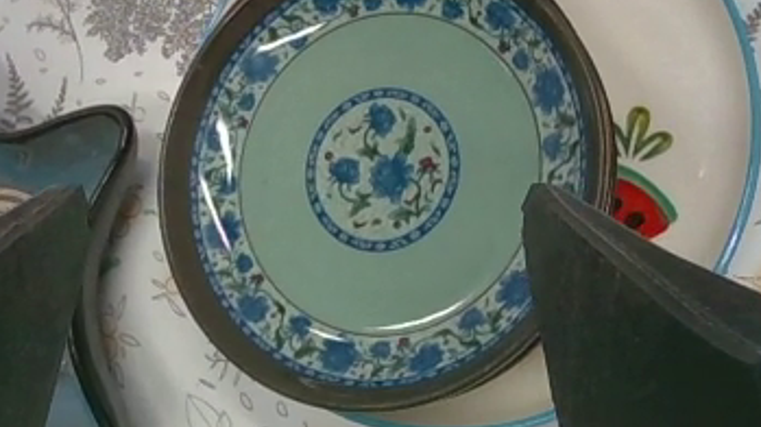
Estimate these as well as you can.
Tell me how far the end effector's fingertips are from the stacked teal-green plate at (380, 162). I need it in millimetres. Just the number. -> 134
